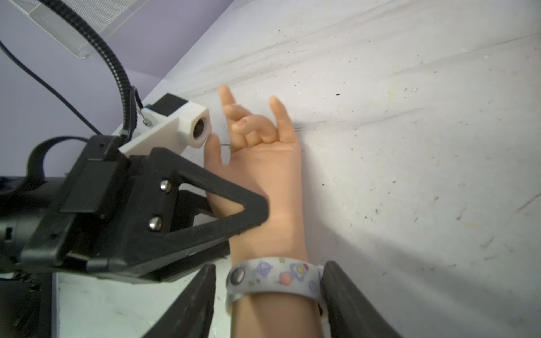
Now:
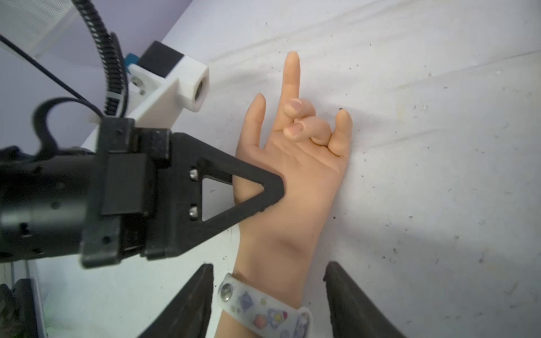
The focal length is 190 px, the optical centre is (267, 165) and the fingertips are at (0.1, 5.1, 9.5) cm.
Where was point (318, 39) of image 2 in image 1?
[323, 39]
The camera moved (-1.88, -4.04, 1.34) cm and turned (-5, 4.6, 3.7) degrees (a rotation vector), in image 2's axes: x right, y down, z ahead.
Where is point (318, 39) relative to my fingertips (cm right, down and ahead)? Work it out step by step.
In image 1: (323, 39)
Lens distortion: small, but non-square pixels can throw off triangulation
Depth ≈ 24.1 cm
Right of the camera ≈ 6.5 cm
Down from the camera ≈ -15.0 cm
From the fingertips = (right, down, depth) - fingertips = (6.5, -15.0, 24.1) - (0.1, 5.1, 9.5) = (6.4, -20.1, 14.6) cm
Would the fingertips close on that exact spot? no
